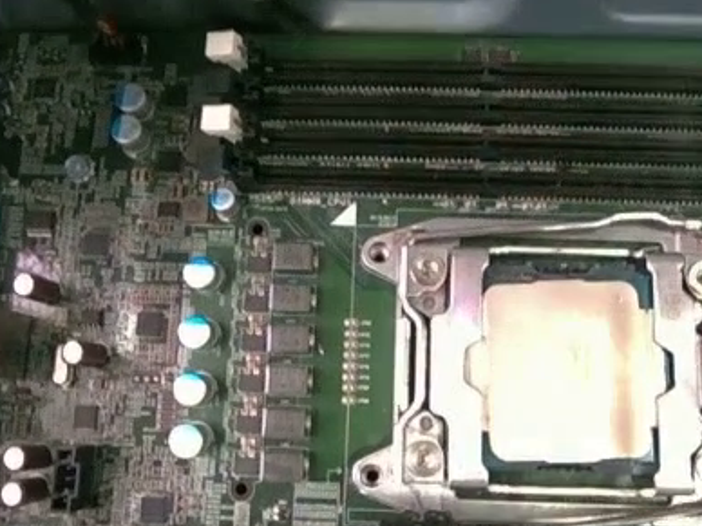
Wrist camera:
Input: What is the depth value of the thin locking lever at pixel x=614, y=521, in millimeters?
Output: About 168 mm.
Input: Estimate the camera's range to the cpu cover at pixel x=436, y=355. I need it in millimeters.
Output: Roughly 175 mm from the viewpoint.
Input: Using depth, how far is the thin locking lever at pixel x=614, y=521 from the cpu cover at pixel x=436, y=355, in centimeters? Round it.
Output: approx 6 cm
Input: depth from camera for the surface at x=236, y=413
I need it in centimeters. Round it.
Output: Around 18 cm.
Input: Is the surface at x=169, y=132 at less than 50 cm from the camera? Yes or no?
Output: Yes.
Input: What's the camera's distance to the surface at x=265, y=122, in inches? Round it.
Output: It's 8 in away.
